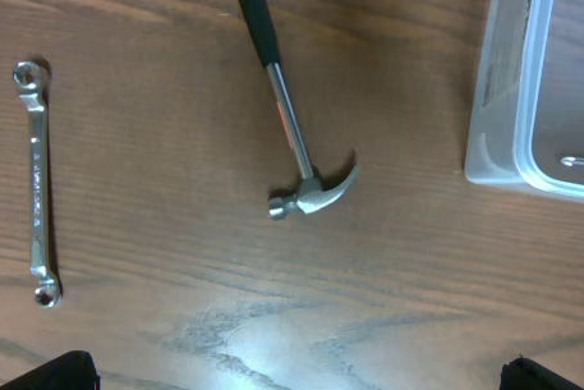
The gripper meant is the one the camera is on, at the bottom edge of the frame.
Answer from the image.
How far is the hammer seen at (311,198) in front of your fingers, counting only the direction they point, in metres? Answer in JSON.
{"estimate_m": 0.187}

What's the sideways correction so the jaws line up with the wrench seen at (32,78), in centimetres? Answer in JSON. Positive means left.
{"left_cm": 18.3}

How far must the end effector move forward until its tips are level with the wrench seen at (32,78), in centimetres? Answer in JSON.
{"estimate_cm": 22.7}

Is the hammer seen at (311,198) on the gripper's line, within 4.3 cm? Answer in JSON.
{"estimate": true}

